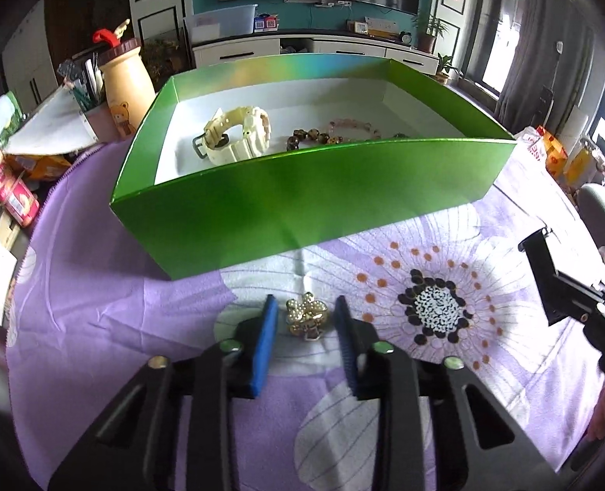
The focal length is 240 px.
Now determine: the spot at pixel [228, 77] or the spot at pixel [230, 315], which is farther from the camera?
spot at pixel [228, 77]
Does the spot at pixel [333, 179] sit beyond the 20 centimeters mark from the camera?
no
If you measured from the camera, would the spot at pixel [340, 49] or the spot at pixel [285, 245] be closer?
spot at pixel [285, 245]
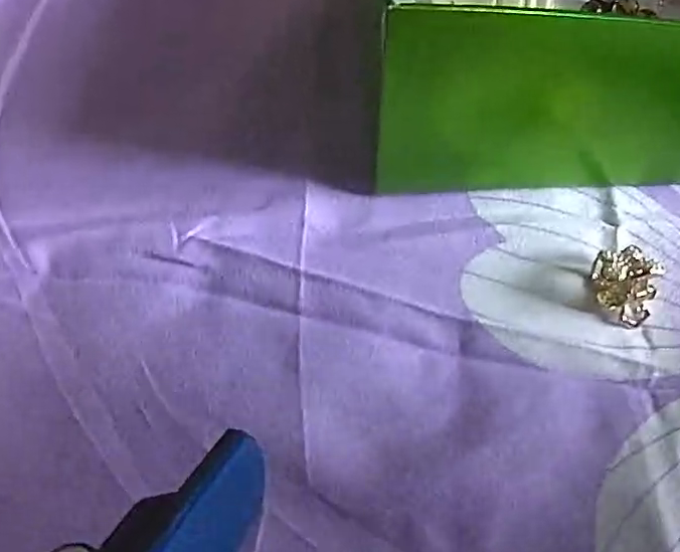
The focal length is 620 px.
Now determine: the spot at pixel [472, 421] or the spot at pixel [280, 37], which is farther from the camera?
spot at pixel [280, 37]
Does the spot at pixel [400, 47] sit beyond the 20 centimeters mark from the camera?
no
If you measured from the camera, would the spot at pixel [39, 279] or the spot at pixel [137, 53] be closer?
spot at pixel [39, 279]
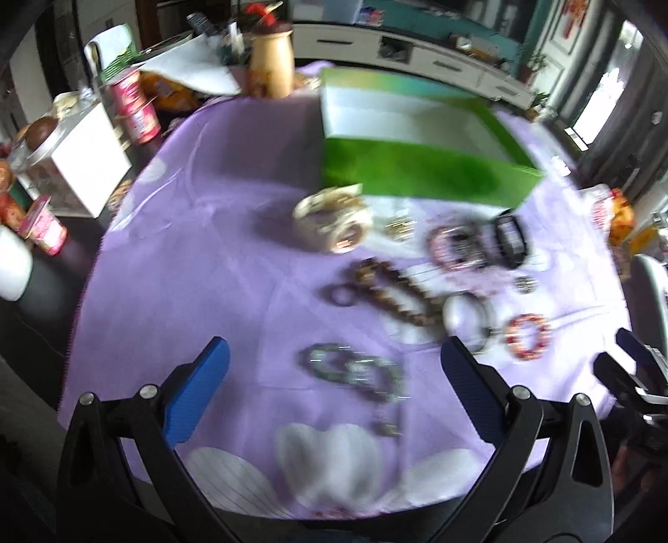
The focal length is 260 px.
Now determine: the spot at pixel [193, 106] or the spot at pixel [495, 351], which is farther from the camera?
spot at pixel [193, 106]
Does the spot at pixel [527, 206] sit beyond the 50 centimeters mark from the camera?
no
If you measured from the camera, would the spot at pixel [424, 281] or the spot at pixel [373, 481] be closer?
spot at pixel [373, 481]
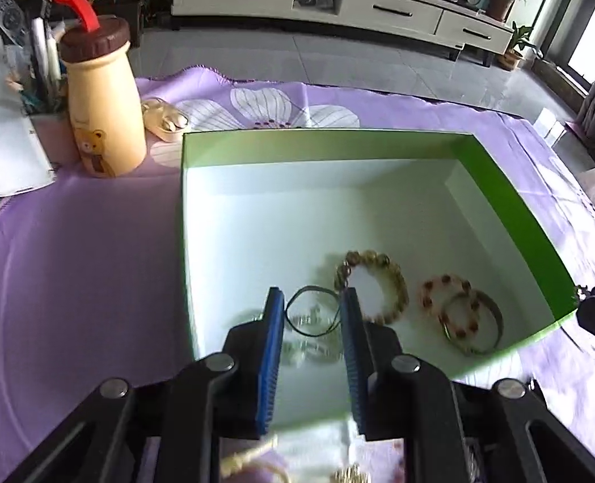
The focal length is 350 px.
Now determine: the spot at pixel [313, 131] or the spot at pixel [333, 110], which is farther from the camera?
spot at pixel [333, 110]
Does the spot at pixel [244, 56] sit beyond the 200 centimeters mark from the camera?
no
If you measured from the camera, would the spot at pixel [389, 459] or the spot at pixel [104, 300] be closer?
spot at pixel [389, 459]
